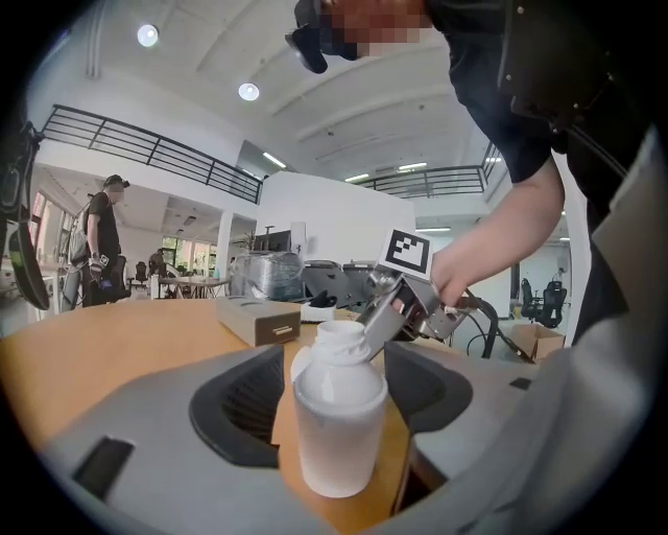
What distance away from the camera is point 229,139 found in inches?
171.08

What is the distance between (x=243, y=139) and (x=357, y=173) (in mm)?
6697

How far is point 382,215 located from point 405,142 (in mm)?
6079

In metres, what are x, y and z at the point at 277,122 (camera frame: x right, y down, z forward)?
(-2.563, -6.383, 5.465)

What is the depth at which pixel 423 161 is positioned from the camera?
22.933 feet

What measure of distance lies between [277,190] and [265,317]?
571.2 cm

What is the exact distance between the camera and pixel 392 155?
707.6cm

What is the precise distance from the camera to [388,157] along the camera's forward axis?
7293 mm

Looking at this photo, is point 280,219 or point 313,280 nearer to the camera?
point 313,280

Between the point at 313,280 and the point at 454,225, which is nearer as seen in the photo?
the point at 313,280

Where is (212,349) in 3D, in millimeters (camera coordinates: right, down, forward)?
(-296, 209, 300)

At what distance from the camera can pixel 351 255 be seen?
3485 millimetres

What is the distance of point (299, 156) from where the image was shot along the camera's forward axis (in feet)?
23.096

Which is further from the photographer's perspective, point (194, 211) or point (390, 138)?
point (390, 138)

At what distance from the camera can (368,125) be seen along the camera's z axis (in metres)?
5.502

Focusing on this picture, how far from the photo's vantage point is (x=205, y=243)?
351.61 inches

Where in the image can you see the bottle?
(337, 418)

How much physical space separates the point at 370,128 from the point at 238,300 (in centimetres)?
823.6
